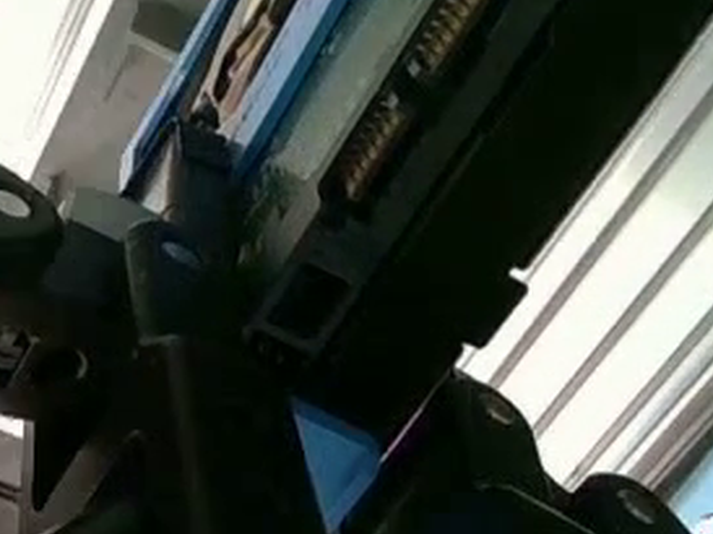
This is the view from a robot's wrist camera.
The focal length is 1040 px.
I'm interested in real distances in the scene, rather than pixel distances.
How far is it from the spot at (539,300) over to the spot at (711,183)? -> 9.9 centimetres
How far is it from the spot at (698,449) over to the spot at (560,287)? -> 14.2 centimetres
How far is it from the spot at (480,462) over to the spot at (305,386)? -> 2.1 centimetres
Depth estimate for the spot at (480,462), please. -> 11.6 centimetres
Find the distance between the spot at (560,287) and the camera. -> 54.9 centimetres
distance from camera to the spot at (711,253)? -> 55.1 centimetres
